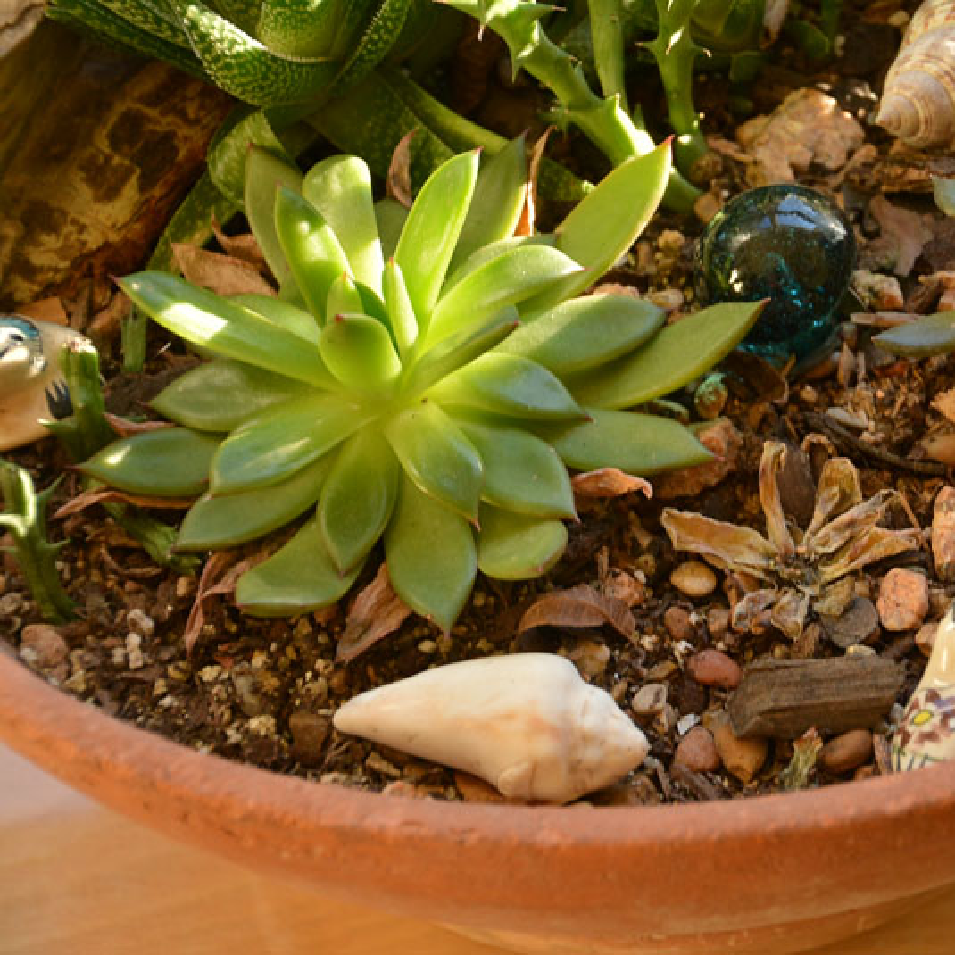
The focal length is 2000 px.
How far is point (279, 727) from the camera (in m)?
0.33
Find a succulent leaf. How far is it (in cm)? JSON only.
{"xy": [668, 357], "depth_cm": 35.1}
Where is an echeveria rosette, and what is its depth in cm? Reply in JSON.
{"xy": [413, 381], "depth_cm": 34.8}
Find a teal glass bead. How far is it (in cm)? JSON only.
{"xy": [780, 265], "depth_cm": 35.7}
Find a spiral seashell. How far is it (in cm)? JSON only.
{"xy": [504, 725], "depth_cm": 31.2}
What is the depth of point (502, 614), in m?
0.34
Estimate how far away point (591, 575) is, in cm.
34.7
